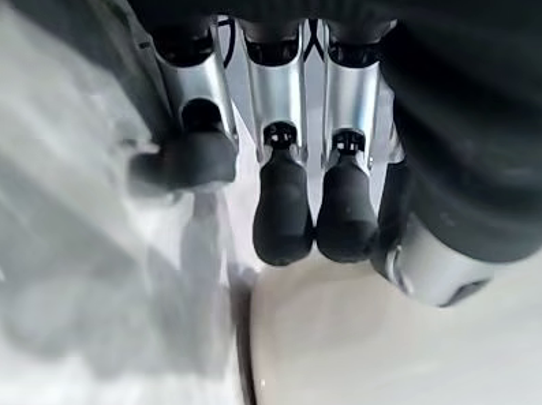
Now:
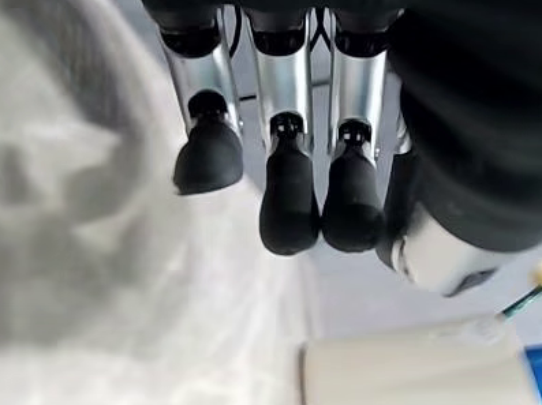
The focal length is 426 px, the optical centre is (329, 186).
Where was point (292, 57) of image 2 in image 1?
moved
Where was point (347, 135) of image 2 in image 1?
moved
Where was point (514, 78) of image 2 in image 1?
on the gripper
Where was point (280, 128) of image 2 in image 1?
moved
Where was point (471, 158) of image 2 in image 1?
on the gripper
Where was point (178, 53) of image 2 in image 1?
on the gripper
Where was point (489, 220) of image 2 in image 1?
on the gripper
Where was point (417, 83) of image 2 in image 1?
on the gripper
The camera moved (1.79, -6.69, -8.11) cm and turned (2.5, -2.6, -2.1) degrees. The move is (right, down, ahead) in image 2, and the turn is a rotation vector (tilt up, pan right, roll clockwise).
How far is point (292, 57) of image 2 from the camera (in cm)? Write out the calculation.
Same point in image 1: it moved, so can't triangulate
Estimated depth ≈ 14.1 cm
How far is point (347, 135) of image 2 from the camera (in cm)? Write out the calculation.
Same point in image 1: it moved, so can't triangulate
Estimated depth ≈ 15.0 cm
